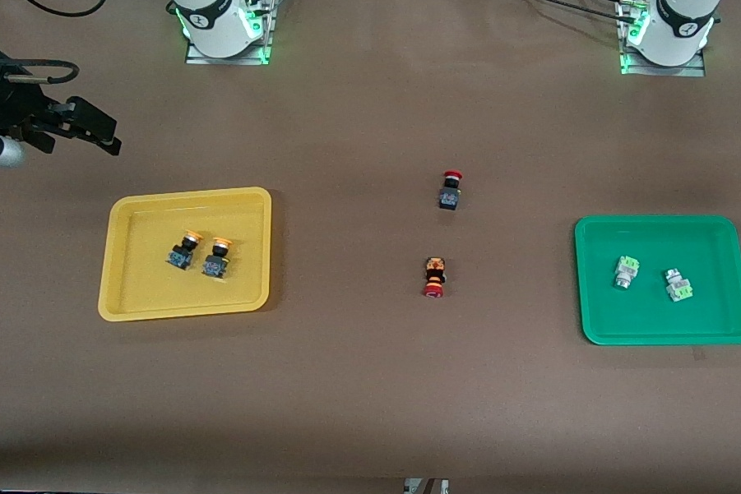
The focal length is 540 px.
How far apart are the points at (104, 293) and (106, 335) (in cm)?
8.2
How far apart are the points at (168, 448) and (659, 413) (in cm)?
91.1
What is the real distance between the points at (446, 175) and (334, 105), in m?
0.312
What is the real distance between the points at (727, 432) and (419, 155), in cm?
81.4
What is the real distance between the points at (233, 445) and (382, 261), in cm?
43.9
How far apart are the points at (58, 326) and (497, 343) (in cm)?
86.2
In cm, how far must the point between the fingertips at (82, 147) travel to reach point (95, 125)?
10.2
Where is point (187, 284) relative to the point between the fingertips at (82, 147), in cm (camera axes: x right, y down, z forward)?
-4.8, 20.4, 38.8
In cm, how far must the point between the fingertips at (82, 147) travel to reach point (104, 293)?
46.3
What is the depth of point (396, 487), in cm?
96.3
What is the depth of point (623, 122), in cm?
120.3
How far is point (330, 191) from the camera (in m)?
1.148
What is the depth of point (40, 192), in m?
1.146
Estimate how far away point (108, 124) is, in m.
0.639
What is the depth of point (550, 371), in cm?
102.8
